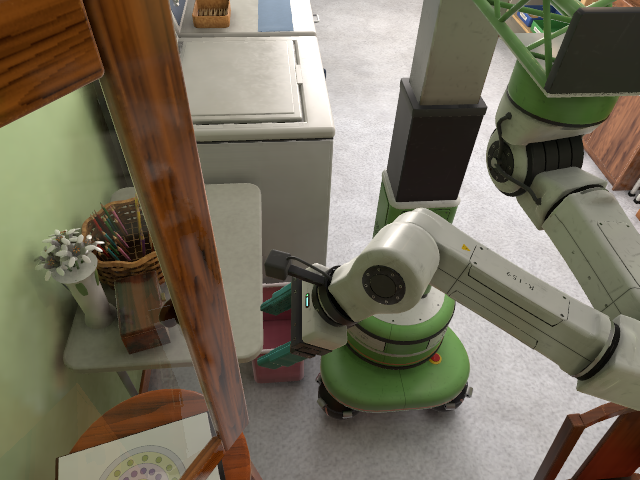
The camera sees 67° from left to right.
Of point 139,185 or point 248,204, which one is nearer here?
point 139,185

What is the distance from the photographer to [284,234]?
74.01 inches

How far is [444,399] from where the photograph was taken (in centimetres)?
164.8

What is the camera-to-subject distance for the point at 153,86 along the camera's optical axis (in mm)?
389

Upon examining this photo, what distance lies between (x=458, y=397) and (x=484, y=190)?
1.406 meters

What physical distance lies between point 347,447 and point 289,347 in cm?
134.7

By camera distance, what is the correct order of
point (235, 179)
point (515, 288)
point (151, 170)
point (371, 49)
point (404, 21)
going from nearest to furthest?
point (151, 170), point (515, 288), point (235, 179), point (371, 49), point (404, 21)

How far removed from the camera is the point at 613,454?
109.1 cm

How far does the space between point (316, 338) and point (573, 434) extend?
26.54 inches

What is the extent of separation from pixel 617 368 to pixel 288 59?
1639 mm

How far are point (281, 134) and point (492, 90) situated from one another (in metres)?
2.566

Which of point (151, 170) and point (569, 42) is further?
point (569, 42)

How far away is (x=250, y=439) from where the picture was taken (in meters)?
1.769

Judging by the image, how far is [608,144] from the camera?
9.273 ft

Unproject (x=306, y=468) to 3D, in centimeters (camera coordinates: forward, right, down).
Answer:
(170.6, -4.8, 81.1)

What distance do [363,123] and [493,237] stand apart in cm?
120.0

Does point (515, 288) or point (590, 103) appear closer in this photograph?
point (515, 288)

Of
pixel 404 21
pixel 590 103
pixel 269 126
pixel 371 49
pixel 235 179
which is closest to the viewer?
pixel 590 103

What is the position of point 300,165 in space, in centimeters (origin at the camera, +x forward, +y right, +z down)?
(164.0, -6.7, -25.4)

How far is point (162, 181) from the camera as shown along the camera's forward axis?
0.445 m

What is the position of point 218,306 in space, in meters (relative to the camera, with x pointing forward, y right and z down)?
(0.638, -0.135, 0.088)

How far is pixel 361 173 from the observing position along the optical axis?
2.844 m

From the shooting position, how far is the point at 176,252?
1.670ft
